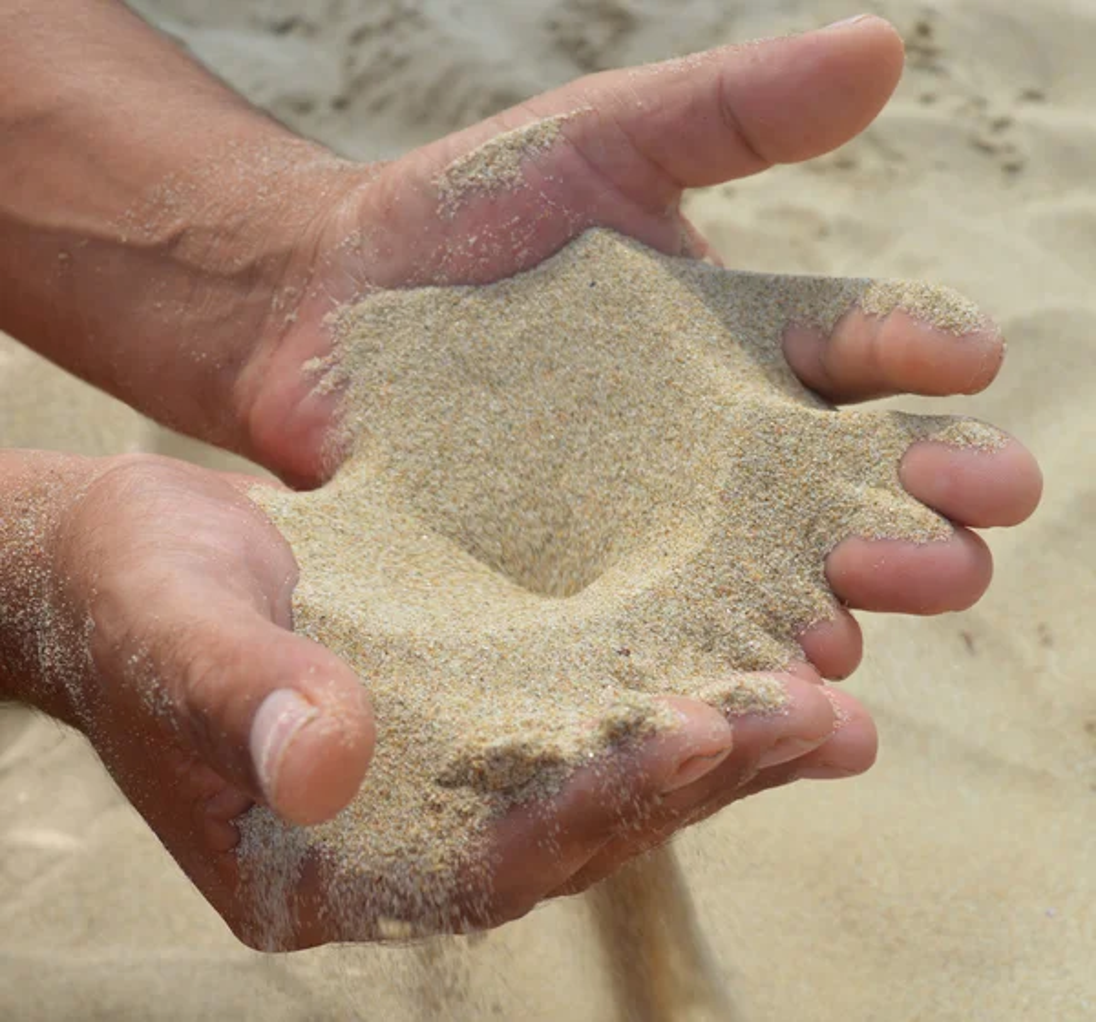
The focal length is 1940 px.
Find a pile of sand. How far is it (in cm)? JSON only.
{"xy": [569, 532], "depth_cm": 40.6}
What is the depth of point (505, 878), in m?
0.330
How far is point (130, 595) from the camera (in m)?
0.330
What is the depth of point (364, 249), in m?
0.466
